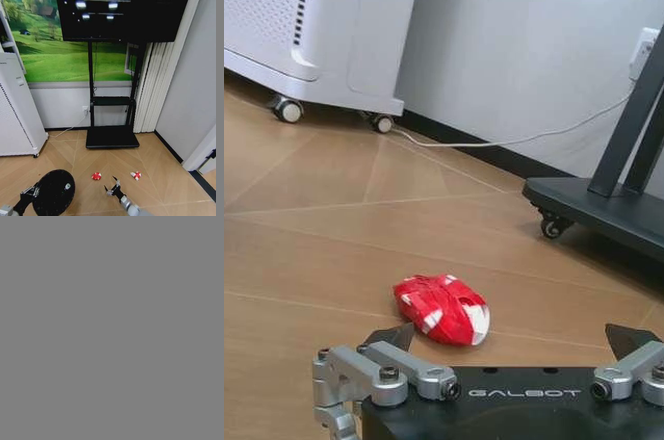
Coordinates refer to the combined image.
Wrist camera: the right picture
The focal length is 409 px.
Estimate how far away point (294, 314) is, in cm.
31.4
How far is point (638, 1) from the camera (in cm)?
93.4
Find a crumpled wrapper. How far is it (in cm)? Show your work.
Location: (441, 309)
Edge pixels: (405, 278), (483, 339)
Size in the image = sqrt((483 - 405)**2 + (339 - 278)**2) = 99 px
Actual size ~ 8.4 cm
Distance = focal length * actual size / size in the image = 409 * 8.4 / 99 = 34.7 cm
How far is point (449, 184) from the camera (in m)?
0.840
